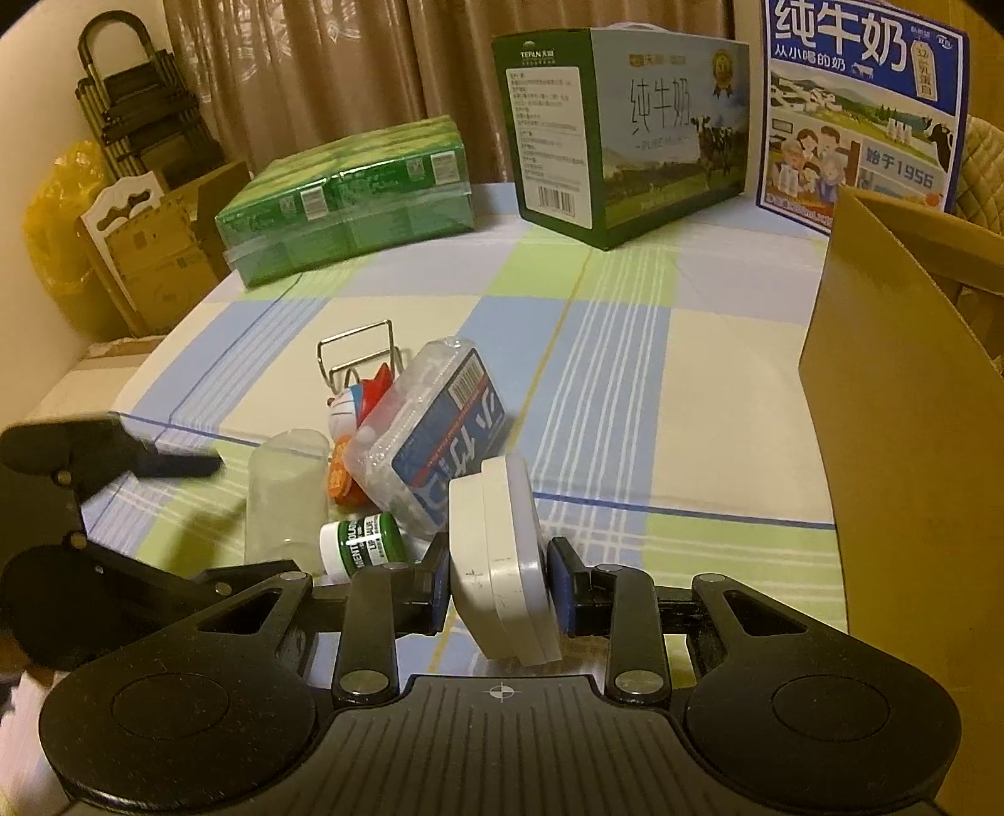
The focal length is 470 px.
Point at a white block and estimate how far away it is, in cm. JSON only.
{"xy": [502, 565], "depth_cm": 11.7}
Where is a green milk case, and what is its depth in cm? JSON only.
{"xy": [614, 131], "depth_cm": 31.6}
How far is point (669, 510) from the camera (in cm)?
21.4
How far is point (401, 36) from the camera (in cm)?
97.1
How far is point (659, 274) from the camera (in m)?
0.36
